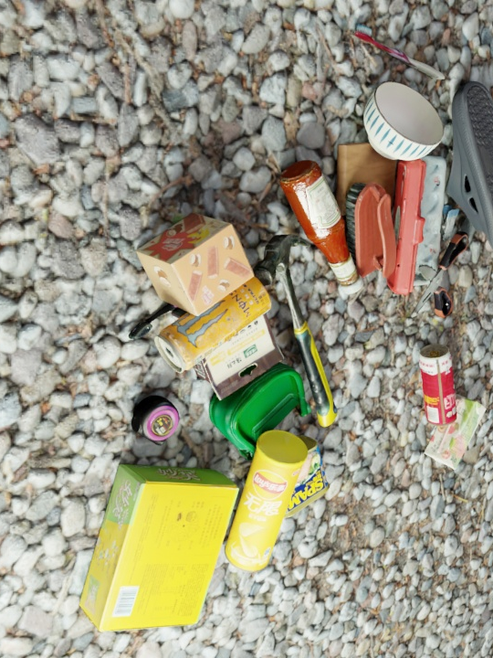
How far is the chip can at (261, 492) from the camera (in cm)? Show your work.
Opposite edges: (288, 432), (239, 568)
Actual span across the line of sight ~ 20.3 cm
Span in pixels = sqrt((288 - 239)**2 + (568 - 432)**2) = 145 px
Focal length ~ 840 px
Distance = focal length * actual span / span in pixels = 840 * 20.3 / 145 = 117.6 cm
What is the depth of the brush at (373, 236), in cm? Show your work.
Opposite edges: (375, 183), (384, 277)
Actual span across the line of sight ~ 13.5 cm
Span in pixels = sqrt((384 - 375)**2 + (277 - 183)**2) = 94 px
Distance = focal length * actual span / span in pixels = 840 * 13.5 / 94 = 120.6 cm
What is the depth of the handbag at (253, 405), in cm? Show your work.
Opposite edges: (222, 433), (299, 374)
Actual span across the line of sight ~ 13.7 cm
Span in pixels = sqrt((299 - 222)**2 + (433 - 374)**2) = 97 px
Distance = focal length * actual span / span in pixels = 840 * 13.7 / 97 = 118.6 cm
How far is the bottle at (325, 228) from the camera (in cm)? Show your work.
Opposite edges: (293, 163), (356, 293)
Actual span across the line of sight ~ 20.0 cm
Span in pixels = sqrt((356 - 293)**2 + (293 - 163)**2) = 144 px
Distance = focal length * actual span / span in pixels = 840 * 20.0 / 144 = 116.7 cm
